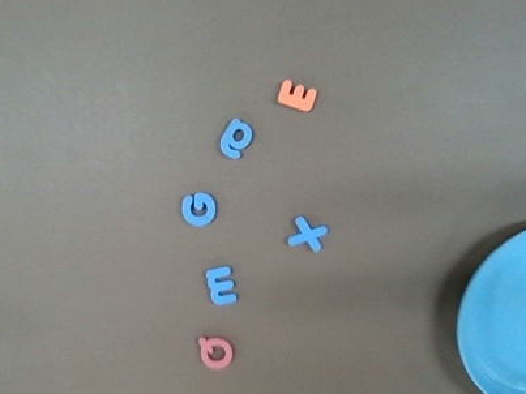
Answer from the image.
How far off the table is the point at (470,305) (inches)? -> 0.6
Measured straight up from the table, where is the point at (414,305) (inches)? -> 0.0
